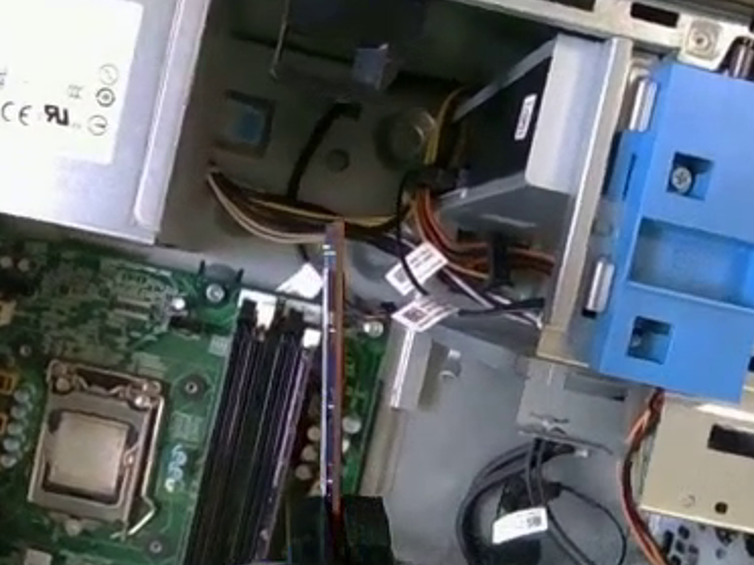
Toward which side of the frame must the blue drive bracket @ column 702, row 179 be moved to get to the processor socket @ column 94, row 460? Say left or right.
left
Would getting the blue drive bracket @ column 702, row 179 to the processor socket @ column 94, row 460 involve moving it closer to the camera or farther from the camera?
farther
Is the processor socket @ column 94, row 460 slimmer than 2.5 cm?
no
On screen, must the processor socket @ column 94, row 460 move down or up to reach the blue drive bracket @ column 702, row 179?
up
